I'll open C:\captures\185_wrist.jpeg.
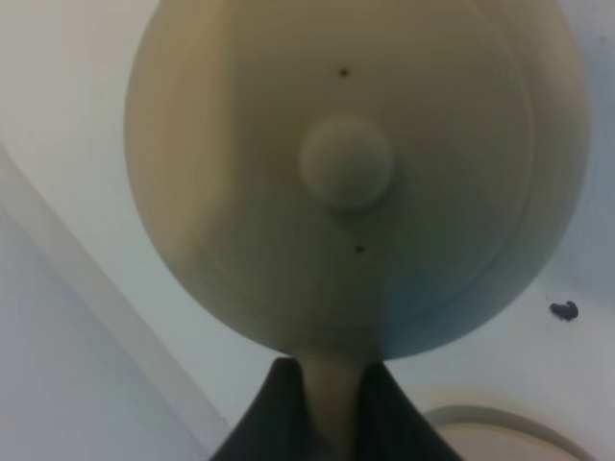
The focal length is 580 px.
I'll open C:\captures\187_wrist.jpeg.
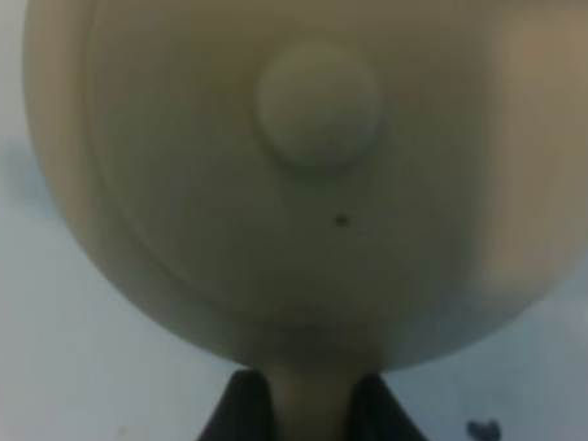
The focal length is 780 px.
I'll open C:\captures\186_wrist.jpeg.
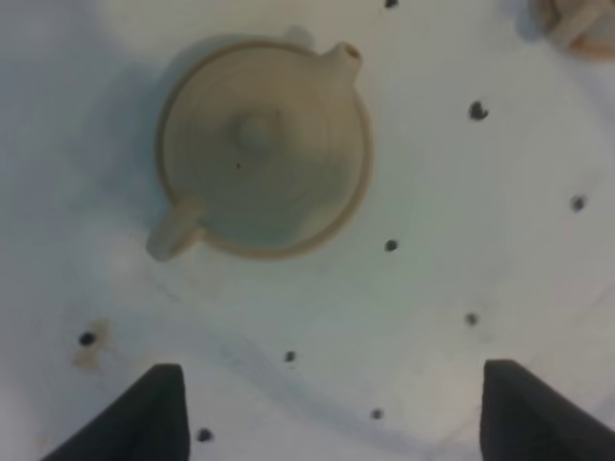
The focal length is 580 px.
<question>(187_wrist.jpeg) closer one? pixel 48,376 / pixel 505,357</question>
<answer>Pixel 505,357 is closer to the camera.</answer>
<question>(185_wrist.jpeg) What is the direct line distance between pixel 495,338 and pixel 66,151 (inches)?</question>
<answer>Approximately 9.4 inches.</answer>
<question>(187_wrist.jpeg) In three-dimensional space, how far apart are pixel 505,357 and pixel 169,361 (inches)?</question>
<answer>About 4.9 inches apart.</answer>
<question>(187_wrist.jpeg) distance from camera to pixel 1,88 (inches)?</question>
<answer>Its depth is about 10.8 inches.</answer>
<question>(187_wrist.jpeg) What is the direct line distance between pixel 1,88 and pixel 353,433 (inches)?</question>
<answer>approx 8.6 inches</answer>
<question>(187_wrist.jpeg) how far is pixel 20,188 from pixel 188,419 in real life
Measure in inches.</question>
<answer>The distance is about 4.2 inches.</answer>
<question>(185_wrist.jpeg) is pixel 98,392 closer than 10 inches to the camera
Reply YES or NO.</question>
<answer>NO.</answer>
